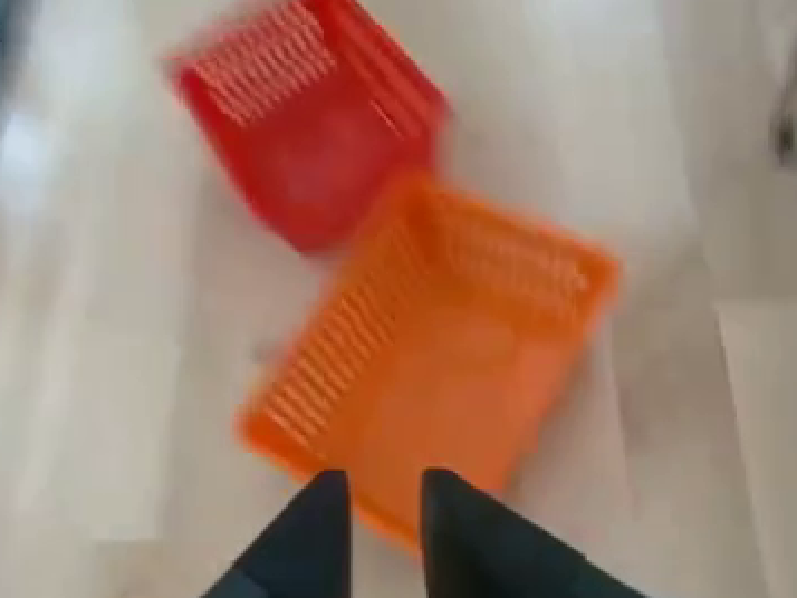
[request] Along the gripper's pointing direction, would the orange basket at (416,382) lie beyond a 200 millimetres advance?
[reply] yes
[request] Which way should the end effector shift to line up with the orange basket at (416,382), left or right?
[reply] right
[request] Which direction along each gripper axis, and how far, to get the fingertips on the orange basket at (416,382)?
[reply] right by 37 millimetres, then down by 72 millimetres, then forward by 258 millimetres
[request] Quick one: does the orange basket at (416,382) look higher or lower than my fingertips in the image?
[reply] higher
